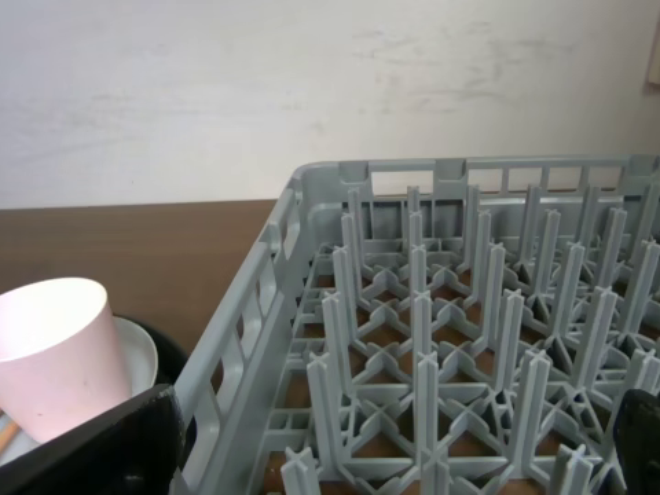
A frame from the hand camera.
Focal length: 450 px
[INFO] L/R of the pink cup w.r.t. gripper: left
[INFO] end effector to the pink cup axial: 165 mm
